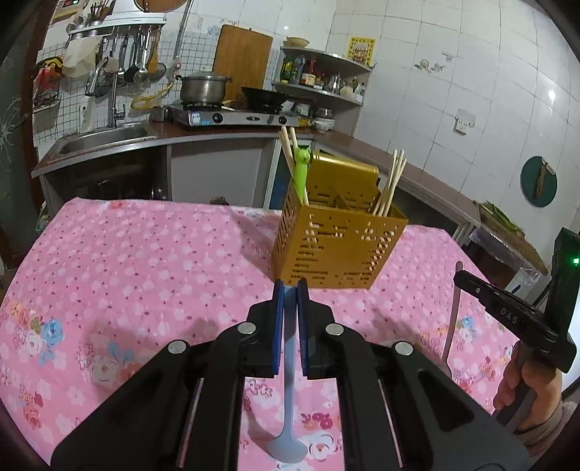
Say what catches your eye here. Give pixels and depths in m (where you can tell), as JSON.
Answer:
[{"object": "pale blue spoon", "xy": [289, 406]}, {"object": "yellow utensil holder", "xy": [339, 241], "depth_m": 0.267}, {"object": "green-handled utensil", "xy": [301, 170], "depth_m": 0.263}, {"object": "pink floral tablecloth", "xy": [145, 261], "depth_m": 0.267}]

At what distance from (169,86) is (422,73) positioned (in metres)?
1.755

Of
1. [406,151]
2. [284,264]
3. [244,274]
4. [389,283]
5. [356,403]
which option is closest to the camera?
[356,403]

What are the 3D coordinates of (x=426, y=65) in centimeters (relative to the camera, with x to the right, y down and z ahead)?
(101.7, -122.7, 108.1)

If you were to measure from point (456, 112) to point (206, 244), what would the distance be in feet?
5.657

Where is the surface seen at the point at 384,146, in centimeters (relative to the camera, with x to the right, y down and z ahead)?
(75.1, -67.0, 158.9)

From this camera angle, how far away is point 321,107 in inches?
68.88

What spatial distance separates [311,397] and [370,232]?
20.4cm

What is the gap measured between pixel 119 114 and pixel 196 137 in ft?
1.835

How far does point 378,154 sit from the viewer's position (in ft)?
4.446

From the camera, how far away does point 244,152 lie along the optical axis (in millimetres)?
1147

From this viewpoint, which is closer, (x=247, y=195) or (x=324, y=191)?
(x=324, y=191)

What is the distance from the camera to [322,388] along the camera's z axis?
0.191 meters

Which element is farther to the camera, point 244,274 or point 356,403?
point 244,274

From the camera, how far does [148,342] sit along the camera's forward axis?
0.593ft

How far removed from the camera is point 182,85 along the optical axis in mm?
863

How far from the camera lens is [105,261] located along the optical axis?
0.791ft

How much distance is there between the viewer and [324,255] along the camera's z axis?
0.276 metres
